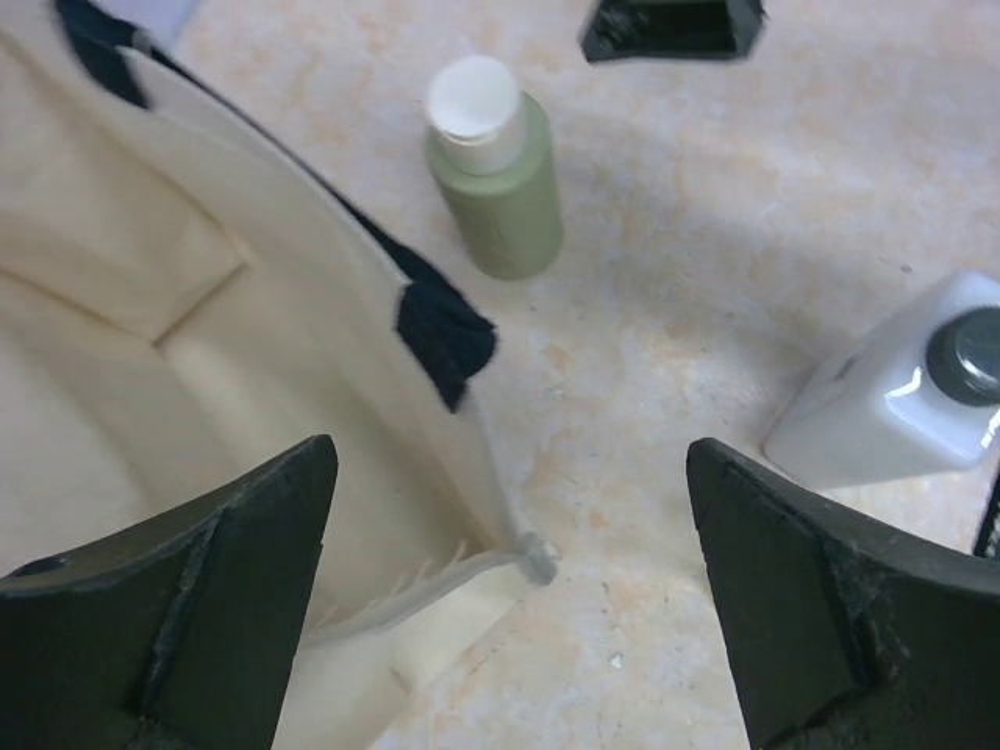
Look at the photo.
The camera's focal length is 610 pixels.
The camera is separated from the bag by 0.464 metres.
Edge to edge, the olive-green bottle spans 0.065 metres.
